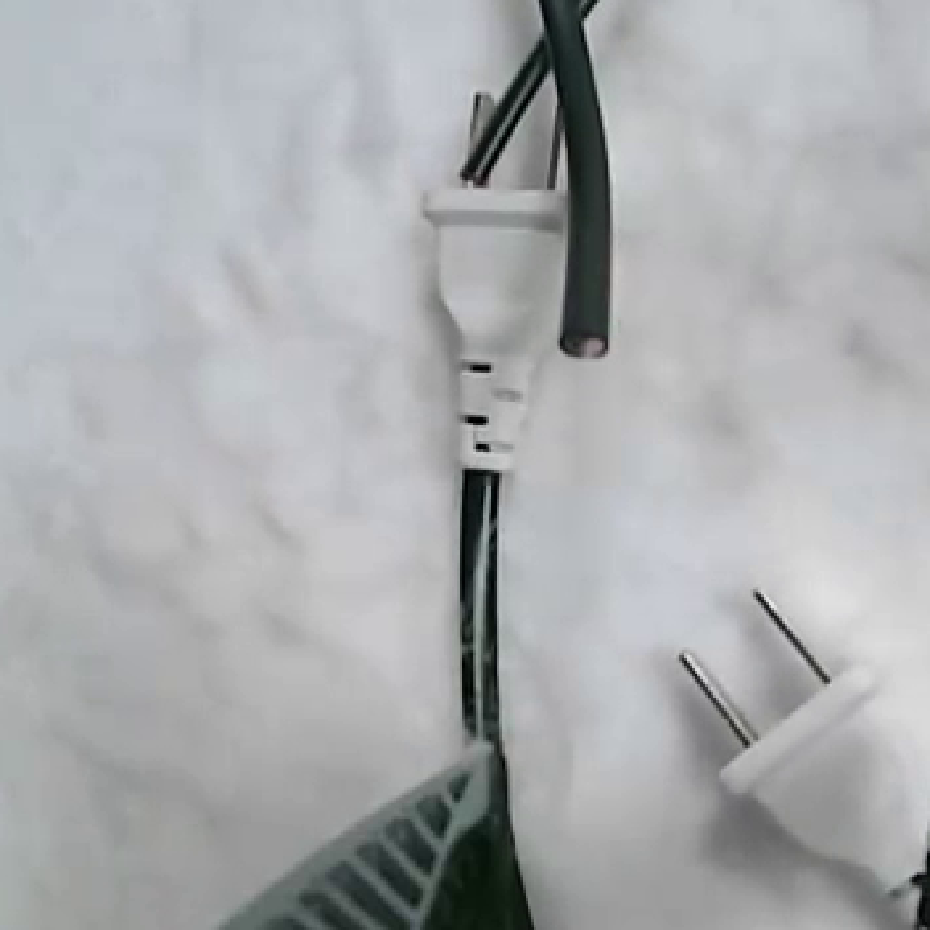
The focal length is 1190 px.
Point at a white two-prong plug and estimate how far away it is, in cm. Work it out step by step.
Position in the image: (846, 775)
Edges: (773, 818), (872, 671)
Apparent size = sqrt((872 - 773)^2 + (818 - 671)^2) = 177 px
True size: about 2.2 cm
Depth = focal length * true size / apparent size = 1190 * 2.2 / 177 = 14.8 cm
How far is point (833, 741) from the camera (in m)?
0.150
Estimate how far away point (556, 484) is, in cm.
16.5
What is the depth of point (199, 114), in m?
0.189
